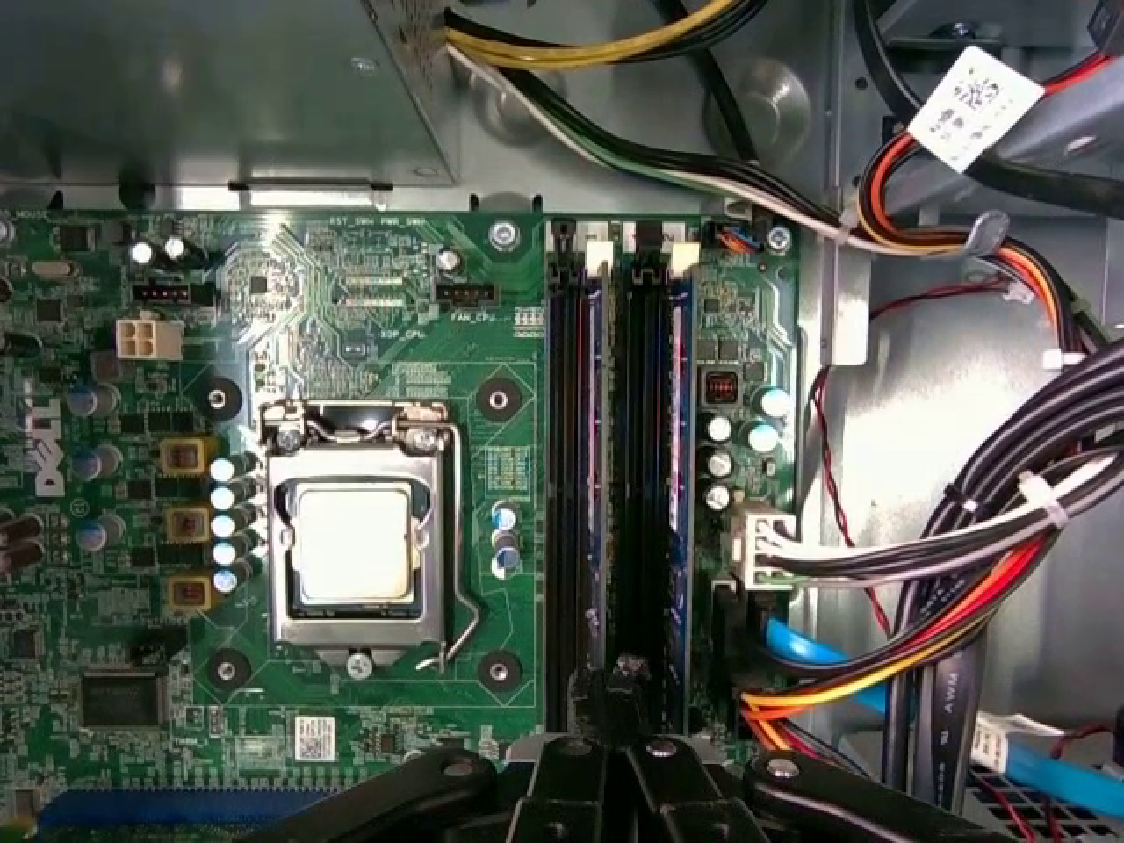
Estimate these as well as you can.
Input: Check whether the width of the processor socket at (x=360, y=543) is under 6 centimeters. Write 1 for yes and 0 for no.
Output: 1
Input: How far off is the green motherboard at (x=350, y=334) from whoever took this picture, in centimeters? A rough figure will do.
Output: About 19 centimeters
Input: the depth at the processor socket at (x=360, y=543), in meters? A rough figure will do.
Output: About 0.18 meters
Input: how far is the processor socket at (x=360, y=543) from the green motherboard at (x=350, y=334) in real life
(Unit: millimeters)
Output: About 56 millimeters
